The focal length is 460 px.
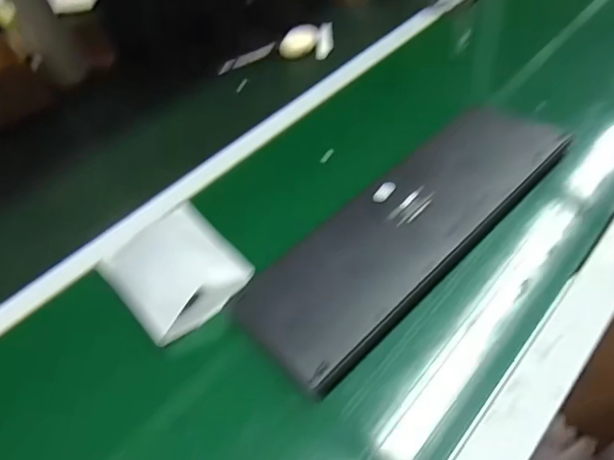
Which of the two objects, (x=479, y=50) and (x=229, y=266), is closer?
(x=229, y=266)

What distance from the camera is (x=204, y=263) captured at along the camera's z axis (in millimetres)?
487

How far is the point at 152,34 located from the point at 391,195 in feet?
1.376

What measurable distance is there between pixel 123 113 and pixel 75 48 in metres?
0.202

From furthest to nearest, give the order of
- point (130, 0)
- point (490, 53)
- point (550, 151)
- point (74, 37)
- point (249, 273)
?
point (490, 53)
point (74, 37)
point (130, 0)
point (550, 151)
point (249, 273)

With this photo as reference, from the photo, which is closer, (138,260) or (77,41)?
(138,260)

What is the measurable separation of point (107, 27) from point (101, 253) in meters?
0.354

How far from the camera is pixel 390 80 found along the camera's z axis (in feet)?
2.973

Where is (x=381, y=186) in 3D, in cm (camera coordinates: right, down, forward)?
(8.4, -5.0, 53.4)

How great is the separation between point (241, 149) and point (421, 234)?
0.284m

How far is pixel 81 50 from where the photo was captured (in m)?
0.803

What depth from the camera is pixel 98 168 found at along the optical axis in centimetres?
70.0

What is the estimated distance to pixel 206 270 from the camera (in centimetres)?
48.1

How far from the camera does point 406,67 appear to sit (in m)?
0.906

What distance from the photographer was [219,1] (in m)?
0.744

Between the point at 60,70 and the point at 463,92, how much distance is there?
88.6 cm

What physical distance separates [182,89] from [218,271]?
15.06 inches

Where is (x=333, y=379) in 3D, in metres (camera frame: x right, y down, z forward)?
(0.022, 0.129, 0.403)

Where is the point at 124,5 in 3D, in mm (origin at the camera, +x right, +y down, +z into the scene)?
(-251, -309, 632)

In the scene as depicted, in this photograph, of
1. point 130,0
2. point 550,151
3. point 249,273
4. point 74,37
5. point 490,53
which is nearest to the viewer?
point 249,273

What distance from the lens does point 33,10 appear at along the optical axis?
72.4 centimetres

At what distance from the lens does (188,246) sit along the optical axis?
1.672ft

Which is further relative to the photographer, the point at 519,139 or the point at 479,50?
the point at 479,50
